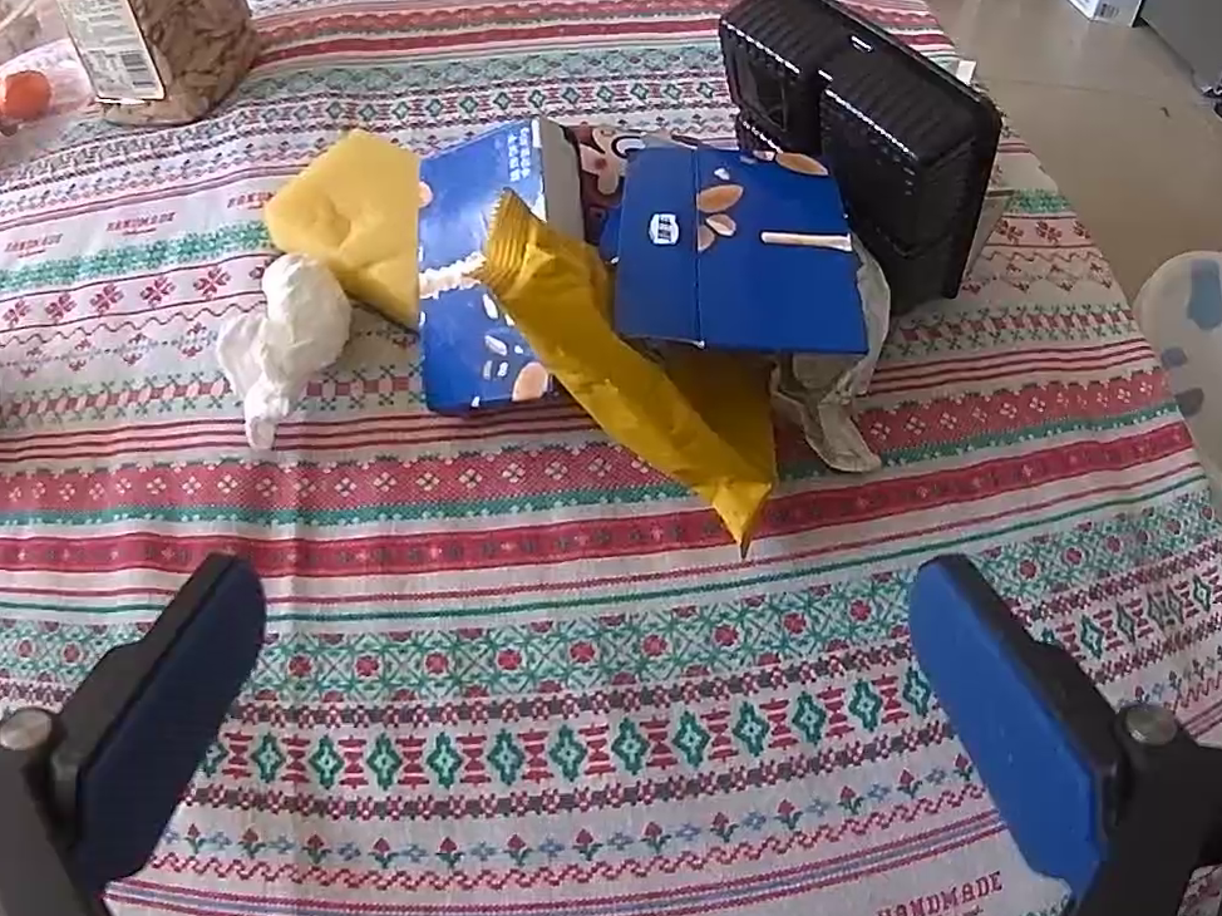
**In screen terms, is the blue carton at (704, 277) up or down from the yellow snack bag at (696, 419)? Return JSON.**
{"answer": "up"}

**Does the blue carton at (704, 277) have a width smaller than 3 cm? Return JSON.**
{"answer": false}

